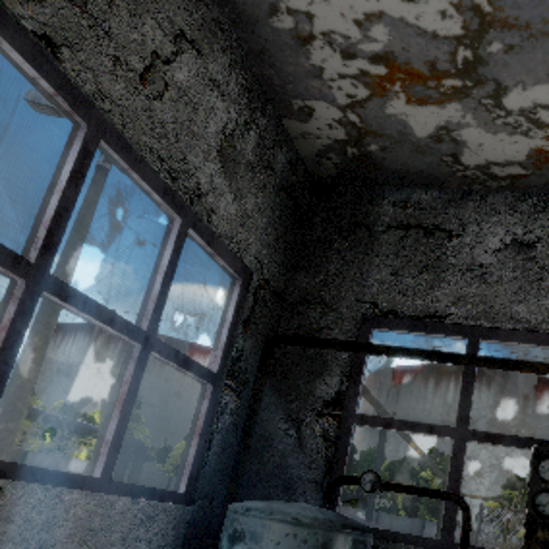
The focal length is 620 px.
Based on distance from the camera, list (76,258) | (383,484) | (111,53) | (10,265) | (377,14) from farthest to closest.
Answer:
(76,258) → (383,484) → (377,14) → (111,53) → (10,265)

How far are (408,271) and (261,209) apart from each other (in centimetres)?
192

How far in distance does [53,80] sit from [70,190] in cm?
69

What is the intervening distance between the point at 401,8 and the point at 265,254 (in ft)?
9.95

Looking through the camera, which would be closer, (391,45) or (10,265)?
(10,265)

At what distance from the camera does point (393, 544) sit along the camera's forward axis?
6.22 meters

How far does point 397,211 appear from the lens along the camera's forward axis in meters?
7.84

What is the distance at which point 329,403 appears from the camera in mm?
7114

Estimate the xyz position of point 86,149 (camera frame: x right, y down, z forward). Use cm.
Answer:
(-122, -84, 464)

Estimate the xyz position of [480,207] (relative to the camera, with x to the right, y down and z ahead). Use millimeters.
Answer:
(2614, -828, 7449)

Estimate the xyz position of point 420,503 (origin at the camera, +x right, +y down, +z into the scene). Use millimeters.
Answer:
(10075, 15615, 40025)

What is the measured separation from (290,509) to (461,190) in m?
4.44

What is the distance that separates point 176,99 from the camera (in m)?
5.49

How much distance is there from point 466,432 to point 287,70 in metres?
4.28

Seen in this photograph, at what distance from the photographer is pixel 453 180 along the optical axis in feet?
24.7

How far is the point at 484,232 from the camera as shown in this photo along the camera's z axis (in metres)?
7.29

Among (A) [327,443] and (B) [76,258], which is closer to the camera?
(A) [327,443]

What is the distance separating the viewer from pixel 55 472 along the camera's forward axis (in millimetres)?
4557

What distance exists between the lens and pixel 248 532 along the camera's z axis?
214 inches

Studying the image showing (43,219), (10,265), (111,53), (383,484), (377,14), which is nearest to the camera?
(10,265)

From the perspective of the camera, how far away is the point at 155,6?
5160 mm

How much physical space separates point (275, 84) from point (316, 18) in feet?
3.72

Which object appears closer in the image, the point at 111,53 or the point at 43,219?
the point at 43,219
